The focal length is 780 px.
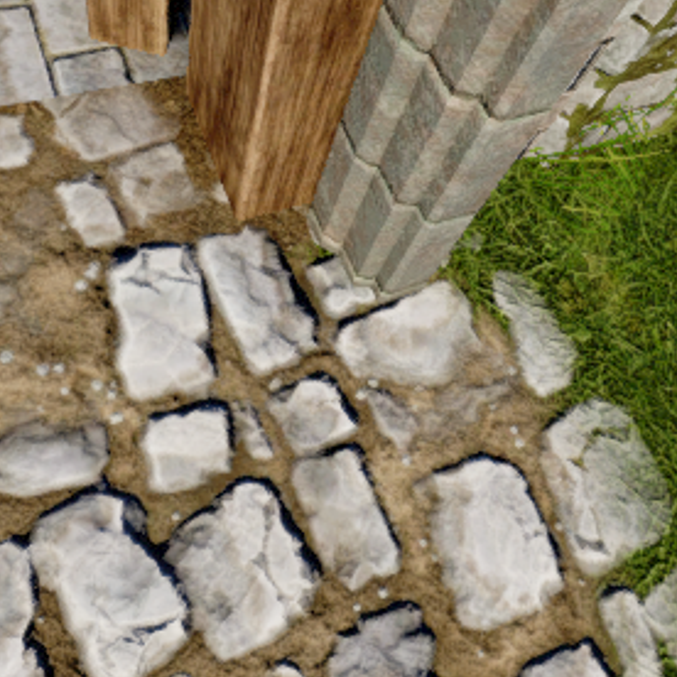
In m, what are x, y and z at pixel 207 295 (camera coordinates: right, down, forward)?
(-0.30, -0.12, 1.87)

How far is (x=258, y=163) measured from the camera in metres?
1.72

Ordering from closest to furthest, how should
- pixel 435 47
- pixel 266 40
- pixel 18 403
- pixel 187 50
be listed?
1. pixel 435 47
2. pixel 266 40
3. pixel 18 403
4. pixel 187 50

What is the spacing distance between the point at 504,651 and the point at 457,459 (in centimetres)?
38

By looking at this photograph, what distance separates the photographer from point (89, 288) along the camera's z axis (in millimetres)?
1820

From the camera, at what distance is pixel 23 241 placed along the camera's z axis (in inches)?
71.9

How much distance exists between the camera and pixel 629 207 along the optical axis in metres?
2.16

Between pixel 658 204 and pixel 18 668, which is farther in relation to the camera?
pixel 658 204

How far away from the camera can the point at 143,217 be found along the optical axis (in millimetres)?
1904

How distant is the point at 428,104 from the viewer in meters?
1.31

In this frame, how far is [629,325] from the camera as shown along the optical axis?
2.04 metres

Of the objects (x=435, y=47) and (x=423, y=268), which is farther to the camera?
(x=423, y=268)

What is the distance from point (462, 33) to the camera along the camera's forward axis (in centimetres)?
115

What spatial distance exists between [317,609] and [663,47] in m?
1.45

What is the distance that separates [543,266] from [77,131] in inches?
48.8

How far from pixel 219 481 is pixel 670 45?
142cm

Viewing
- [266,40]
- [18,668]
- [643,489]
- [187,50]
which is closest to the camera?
[266,40]

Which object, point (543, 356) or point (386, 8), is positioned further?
point (543, 356)

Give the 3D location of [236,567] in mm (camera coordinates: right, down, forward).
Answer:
(-191, 430, 1691)

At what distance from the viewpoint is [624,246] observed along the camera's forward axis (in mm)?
2114

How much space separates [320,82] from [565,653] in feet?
4.21

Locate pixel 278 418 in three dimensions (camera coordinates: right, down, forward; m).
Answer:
(-0.12, 0.16, 1.81)

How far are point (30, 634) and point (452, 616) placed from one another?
800 mm
